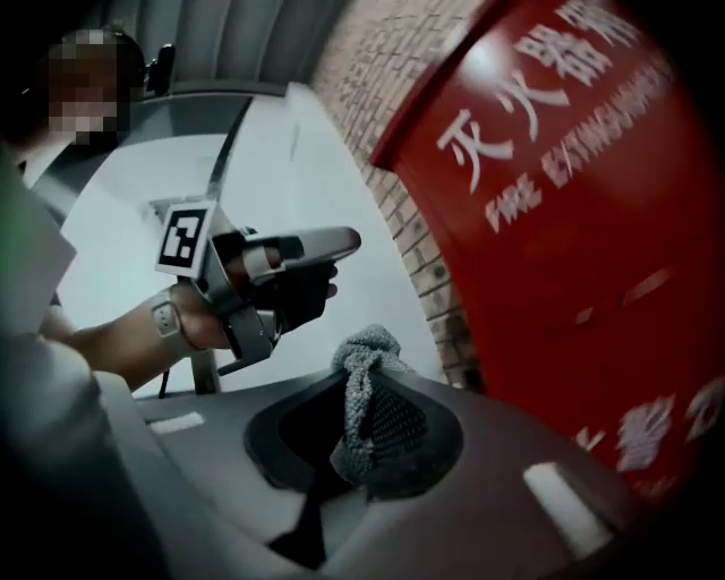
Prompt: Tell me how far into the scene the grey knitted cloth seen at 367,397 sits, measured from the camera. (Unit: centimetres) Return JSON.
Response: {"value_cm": 9.1}

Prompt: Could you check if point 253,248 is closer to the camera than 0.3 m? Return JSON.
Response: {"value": true}

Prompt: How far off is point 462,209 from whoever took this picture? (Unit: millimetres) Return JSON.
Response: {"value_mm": 123}

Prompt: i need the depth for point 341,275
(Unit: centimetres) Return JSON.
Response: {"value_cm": 44.5}

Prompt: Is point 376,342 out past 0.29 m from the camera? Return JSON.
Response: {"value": false}

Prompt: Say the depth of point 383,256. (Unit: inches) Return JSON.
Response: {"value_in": 18.3}

